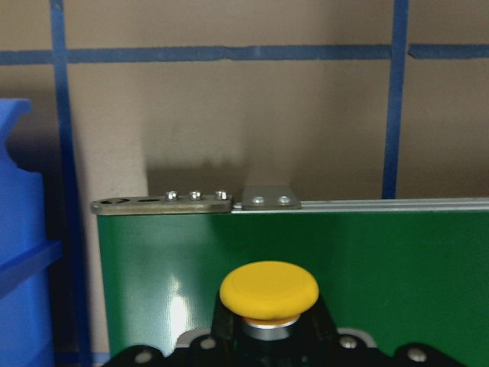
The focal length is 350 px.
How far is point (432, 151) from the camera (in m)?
0.258
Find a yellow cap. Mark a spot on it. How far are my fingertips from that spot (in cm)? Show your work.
Where the fingertips would meet: pixel (274, 312), depth ≈ 16.0 cm
Yellow cap: pixel (270, 290), depth ≈ 13.5 cm
Ahead = object depth - fingertip depth = 13.5 - 16.0 = -2.5 cm
Right of the fingertips ≈ -0.3 cm
Down from the fingertips ≈ -1.7 cm
Total distance = √(ahead² + right² + down²) = √((-2.5)² + (-0.3)² + (-1.7)²) = 3.0 cm
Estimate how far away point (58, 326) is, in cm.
29.0
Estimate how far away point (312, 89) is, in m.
0.253
